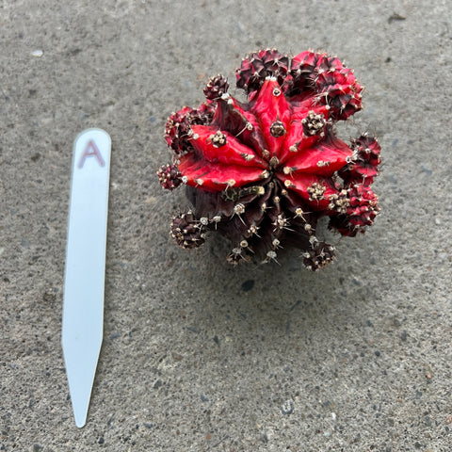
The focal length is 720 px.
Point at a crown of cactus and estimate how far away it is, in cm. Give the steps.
Pixel: (272, 160)
Edges: (178, 243), (359, 85)
Span in the image = sqrt((359 - 178)**2 + (243 - 85)**2) = 240 px
Physical span ~ 8.7 cm
Distance from the camera = focal length * physical span / span in the image = 720 * 8.7 / 240 = 26.1 cm
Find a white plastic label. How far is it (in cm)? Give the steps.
Pixel: (87, 265)
Edges: (78, 426), (92, 129)
Span in the image = sqrt((92 - 78)**2 + (426 - 129)**2) = 297 px
Physical span ~ 12.9 cm
Distance from the camera = focal length * physical span / span in the image = 720 * 12.9 / 297 = 31.3 cm
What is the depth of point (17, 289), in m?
0.314
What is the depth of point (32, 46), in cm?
34.8
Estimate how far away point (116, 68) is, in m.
0.344
